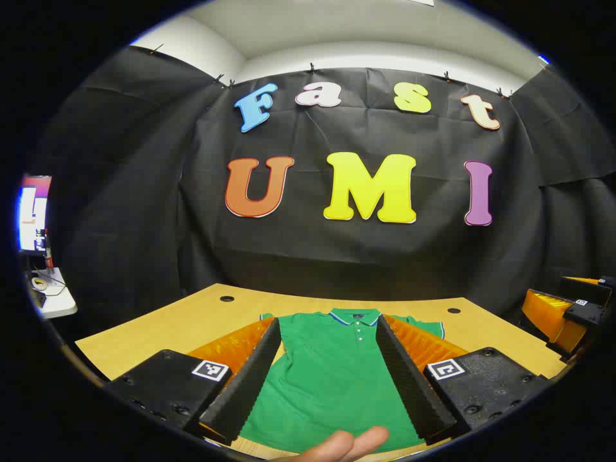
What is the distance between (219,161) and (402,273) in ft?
3.14

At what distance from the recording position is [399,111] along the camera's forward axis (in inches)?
28.10

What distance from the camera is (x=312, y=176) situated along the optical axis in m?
0.79

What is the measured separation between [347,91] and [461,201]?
78.4 centimetres

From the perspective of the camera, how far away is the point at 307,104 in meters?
0.81

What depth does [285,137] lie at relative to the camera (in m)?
0.82

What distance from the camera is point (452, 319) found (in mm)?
461

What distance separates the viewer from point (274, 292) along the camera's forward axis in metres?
0.78

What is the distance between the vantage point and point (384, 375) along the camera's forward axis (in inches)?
10.83

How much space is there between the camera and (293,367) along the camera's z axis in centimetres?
31.5

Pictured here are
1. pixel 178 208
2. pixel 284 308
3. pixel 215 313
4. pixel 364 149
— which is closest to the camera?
pixel 215 313

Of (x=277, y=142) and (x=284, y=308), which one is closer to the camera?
(x=284, y=308)

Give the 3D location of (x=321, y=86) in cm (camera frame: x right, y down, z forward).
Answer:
(3.7, -83.9, 80.6)

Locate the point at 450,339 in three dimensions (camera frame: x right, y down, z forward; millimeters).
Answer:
(353, 315, 359)

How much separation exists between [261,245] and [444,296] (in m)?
0.76

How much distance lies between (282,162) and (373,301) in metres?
0.72

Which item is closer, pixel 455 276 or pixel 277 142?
pixel 455 276
